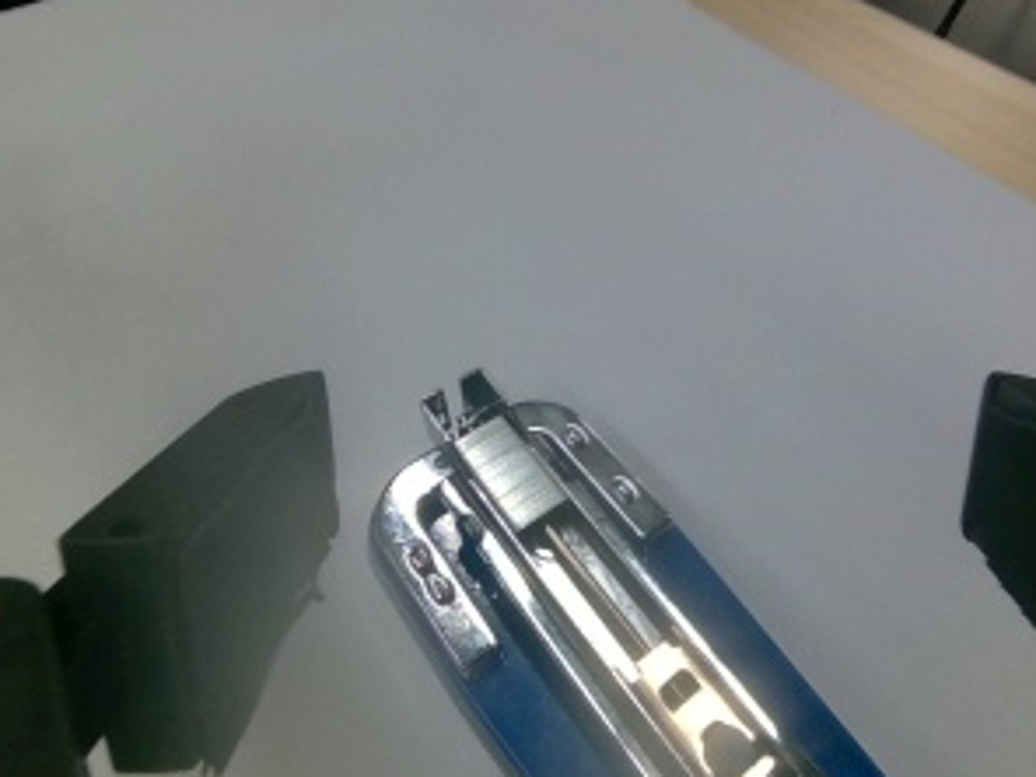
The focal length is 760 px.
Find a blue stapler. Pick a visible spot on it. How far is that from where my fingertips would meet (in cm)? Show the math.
Where the fingertips would meet: pixel (640, 403), depth ≈ 11.2 cm
Blue stapler: pixel (621, 673), depth ≈ 12.9 cm
Ahead = object depth − fingertip depth = 12.9 − 11.2 = 1.7 cm
Right of the fingertips ≈ -0.2 cm
Down from the fingertips ≈ 4.7 cm
Total distance = √(ahead² + right² + down²) = √(1.7² + (-0.2)² + 4.7²) = 5.0 cm
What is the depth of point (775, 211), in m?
0.25
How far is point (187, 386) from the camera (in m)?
0.21
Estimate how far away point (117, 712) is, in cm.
6.3
